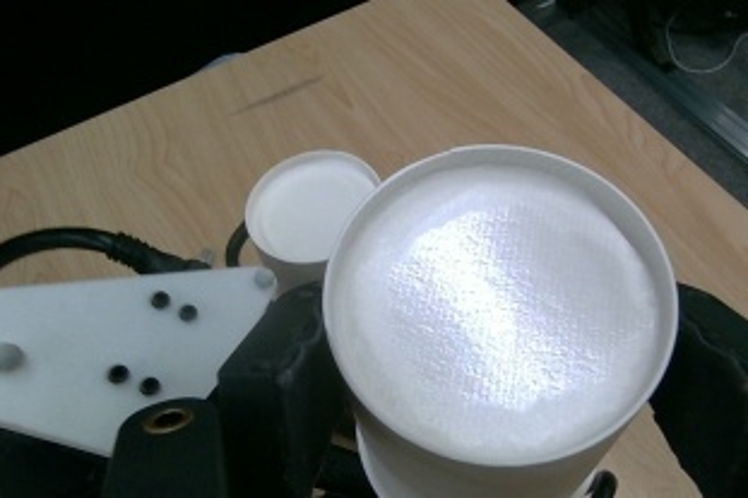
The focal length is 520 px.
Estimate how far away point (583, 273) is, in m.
0.086
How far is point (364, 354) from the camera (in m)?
0.080
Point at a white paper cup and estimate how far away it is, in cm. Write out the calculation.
Position in the image: (501, 287)
Edge pixels: (339, 242), (621, 430)
Apparent size = √((621 - 339)² + (430 - 242)²) = 339 px
Actual size ≈ 5.2 cm
Distance = focal length × actual size / apparent size = 520 × 5.2 / 339 = 8.0 cm
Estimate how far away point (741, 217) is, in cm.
38.0
